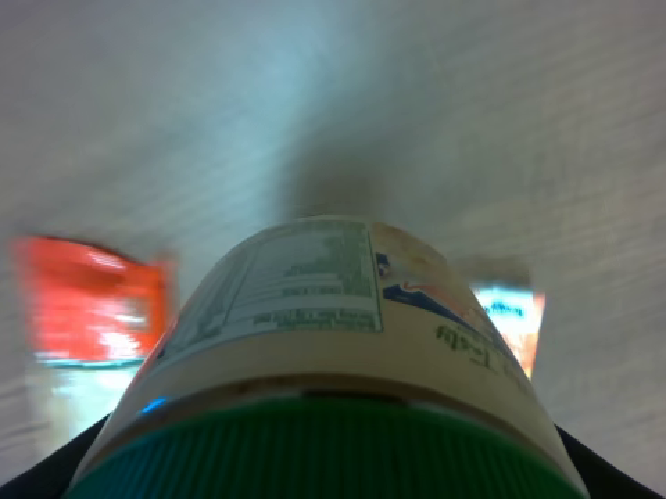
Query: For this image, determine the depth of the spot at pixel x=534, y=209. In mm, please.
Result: 302 millimeters
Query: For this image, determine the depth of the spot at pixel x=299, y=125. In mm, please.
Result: 283 millimeters
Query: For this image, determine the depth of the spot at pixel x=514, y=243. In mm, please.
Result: 307 millimeters
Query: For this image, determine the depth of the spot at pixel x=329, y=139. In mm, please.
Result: 286 millimeters
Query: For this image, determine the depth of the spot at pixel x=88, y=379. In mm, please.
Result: 318 millimeters
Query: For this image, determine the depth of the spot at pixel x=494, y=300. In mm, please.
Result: 293 millimeters
